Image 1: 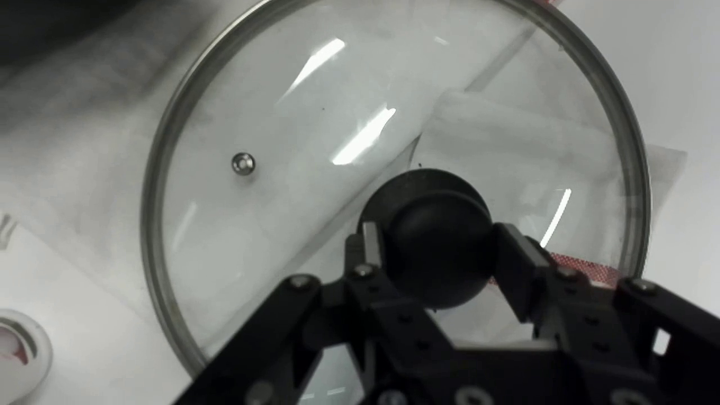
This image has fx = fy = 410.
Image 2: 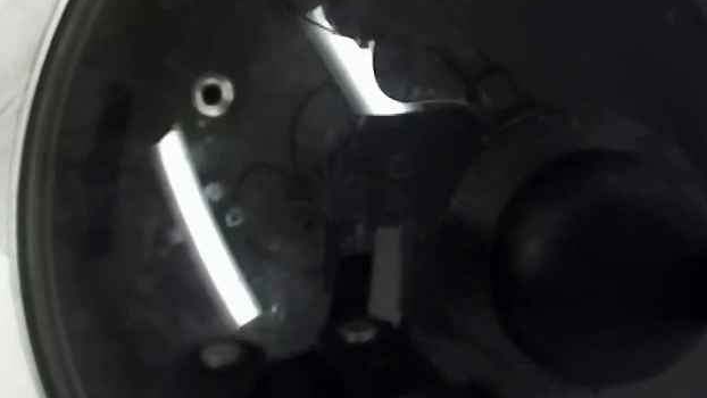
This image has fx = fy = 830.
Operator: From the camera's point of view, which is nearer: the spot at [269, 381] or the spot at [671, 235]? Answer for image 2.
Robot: the spot at [269, 381]
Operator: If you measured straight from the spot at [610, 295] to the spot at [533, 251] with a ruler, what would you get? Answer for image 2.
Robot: about 1.7 cm
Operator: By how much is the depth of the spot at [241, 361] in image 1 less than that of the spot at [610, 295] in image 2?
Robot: 6.5 cm
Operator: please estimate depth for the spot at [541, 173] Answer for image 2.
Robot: about 15.8 cm
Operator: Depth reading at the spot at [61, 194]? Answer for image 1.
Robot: about 19.0 cm
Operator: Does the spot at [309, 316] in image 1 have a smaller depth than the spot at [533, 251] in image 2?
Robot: yes
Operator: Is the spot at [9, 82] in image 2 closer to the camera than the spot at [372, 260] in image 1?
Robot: no
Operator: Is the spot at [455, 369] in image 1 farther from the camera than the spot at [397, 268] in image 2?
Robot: no
